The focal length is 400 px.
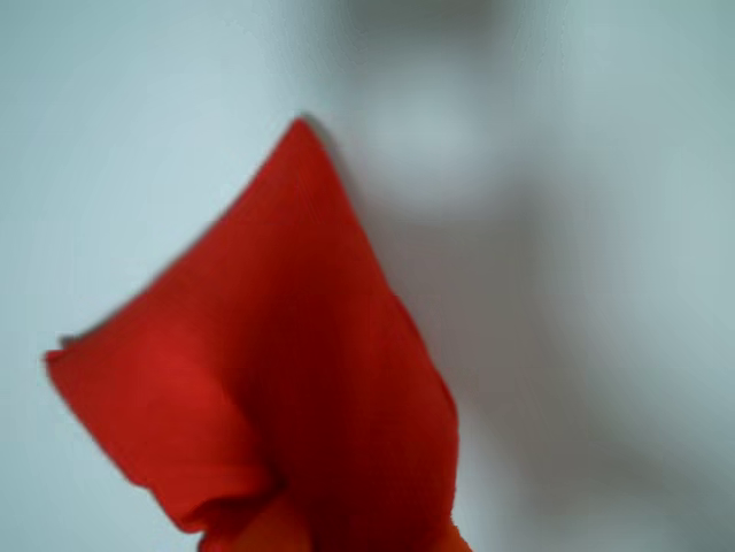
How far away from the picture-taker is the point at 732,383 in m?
0.14
